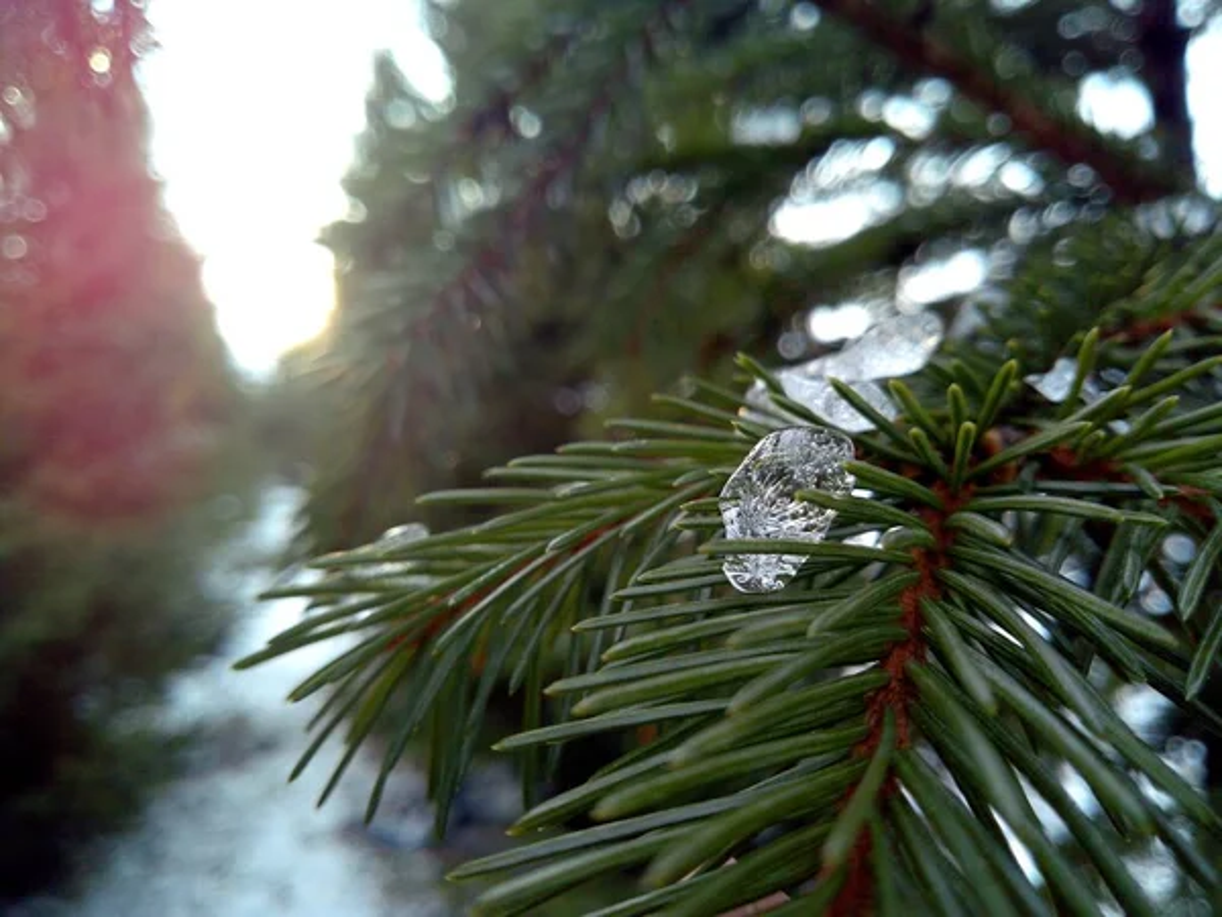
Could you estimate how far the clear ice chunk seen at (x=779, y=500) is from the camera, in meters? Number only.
0.071
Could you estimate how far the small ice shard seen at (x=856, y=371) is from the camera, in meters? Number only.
0.097
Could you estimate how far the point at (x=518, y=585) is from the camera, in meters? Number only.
0.081
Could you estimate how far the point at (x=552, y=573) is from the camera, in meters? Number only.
0.080
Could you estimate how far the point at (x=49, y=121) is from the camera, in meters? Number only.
0.103
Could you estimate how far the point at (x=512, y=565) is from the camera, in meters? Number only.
0.080
